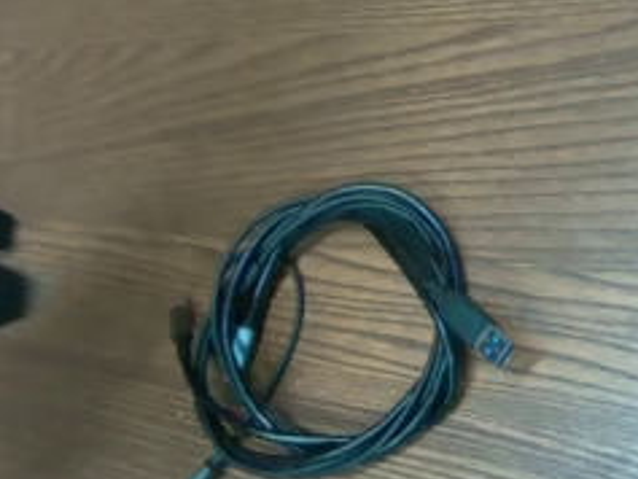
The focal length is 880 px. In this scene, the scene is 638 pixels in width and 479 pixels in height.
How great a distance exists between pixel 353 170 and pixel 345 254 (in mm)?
44

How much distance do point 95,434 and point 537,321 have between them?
25.5cm

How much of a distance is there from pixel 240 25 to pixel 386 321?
0.693 ft

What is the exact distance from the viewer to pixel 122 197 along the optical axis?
20.92 inches

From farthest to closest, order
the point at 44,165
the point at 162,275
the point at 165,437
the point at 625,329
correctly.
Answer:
the point at 44,165 → the point at 162,275 → the point at 165,437 → the point at 625,329

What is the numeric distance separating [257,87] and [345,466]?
21.9 centimetres

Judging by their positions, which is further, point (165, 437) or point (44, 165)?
point (44, 165)

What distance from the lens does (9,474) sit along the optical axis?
1.700 feet

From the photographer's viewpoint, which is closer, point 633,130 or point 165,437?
point 633,130

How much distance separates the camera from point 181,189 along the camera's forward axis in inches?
19.96

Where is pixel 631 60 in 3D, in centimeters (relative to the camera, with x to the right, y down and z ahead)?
(14.0, -8.0, 37.6)

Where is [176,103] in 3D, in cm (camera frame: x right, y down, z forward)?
(-8.3, -8.1, 52.9)

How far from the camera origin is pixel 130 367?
0.490 m

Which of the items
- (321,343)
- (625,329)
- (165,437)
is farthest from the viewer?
(165,437)

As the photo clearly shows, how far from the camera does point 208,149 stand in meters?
0.504

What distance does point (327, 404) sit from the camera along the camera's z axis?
1.361 feet

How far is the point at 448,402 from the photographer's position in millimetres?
374

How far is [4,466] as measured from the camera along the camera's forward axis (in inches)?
20.55

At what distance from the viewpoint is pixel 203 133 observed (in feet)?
1.674

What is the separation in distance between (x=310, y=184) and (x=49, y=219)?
192 millimetres

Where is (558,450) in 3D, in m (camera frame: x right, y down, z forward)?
(0.098, 0.086, 0.348)
